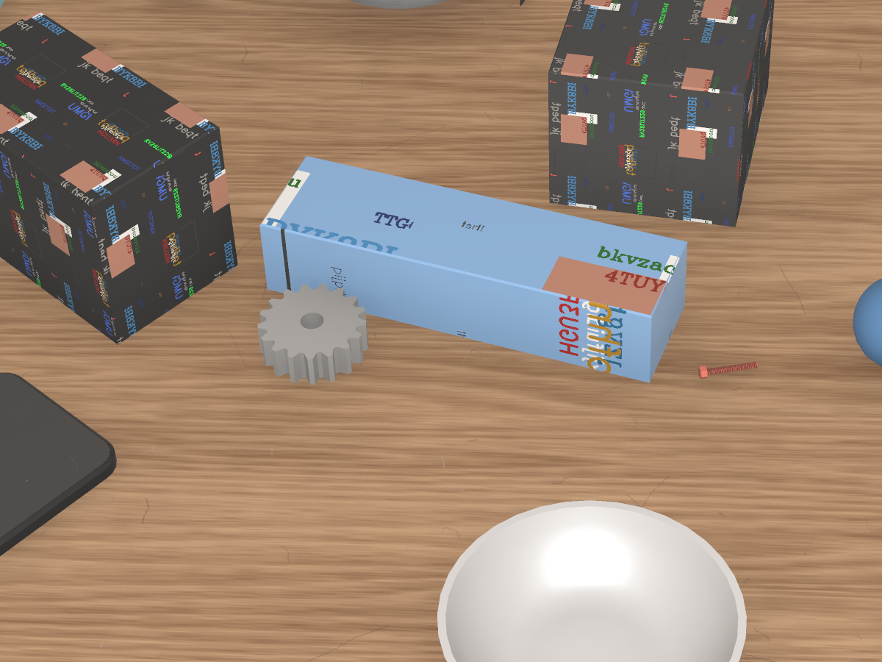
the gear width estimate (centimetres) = 4.5
